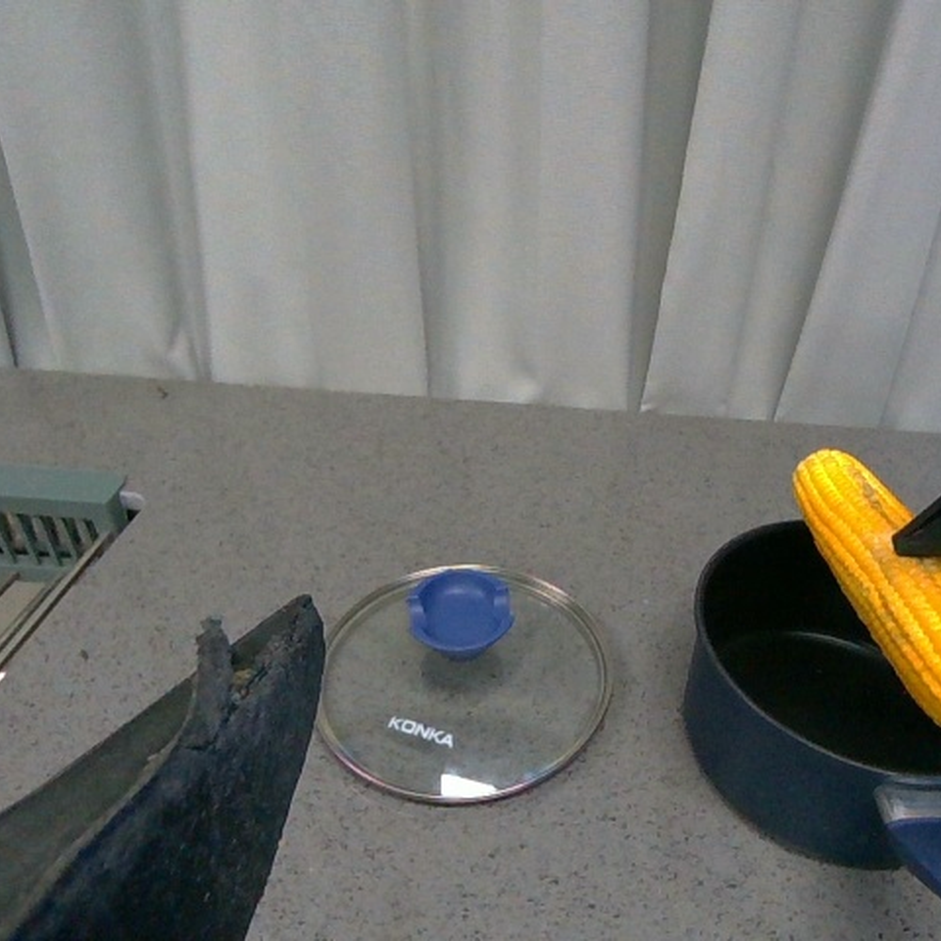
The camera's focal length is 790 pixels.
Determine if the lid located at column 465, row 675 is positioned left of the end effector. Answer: yes
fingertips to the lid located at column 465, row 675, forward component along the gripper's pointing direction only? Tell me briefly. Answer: Around 25.3 cm forward.
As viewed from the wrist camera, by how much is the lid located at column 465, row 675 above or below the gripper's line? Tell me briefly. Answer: Should be 25.2 cm down.
